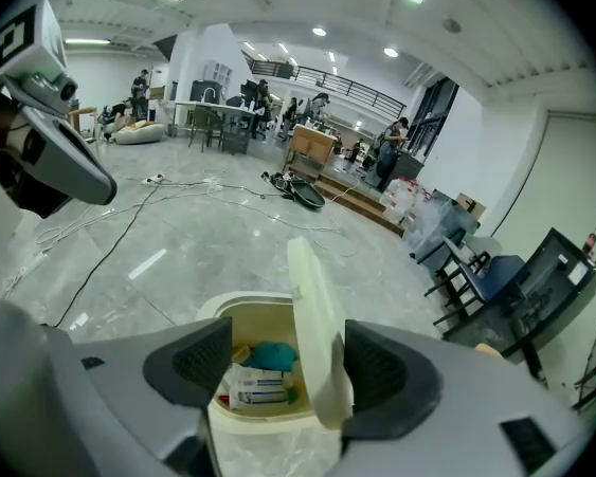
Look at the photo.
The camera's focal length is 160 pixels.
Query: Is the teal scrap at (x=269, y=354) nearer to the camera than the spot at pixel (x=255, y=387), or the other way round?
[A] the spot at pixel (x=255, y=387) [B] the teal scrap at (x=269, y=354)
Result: A
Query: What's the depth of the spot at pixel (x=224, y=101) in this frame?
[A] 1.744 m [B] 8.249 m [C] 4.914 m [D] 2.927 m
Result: D
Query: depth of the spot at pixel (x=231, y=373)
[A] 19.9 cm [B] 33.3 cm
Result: B
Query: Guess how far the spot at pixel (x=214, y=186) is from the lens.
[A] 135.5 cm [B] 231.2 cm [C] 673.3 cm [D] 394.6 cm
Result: A
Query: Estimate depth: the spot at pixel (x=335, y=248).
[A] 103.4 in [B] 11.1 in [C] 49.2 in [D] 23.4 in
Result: C
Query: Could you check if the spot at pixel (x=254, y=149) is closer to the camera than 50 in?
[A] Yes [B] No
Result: B
